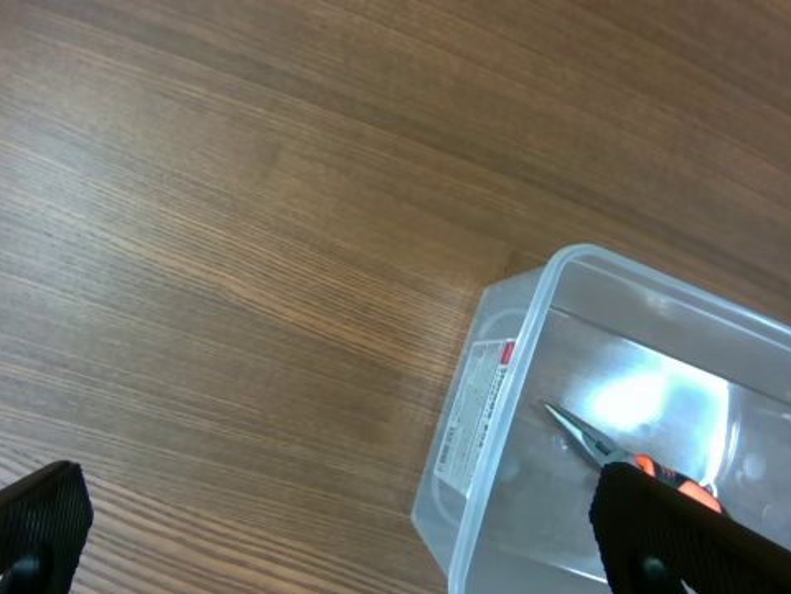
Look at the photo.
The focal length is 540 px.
Q: Give the lateral move that would center the gripper on the container near (719, 393). Answer in inches.
A: 10.5 in to the right.
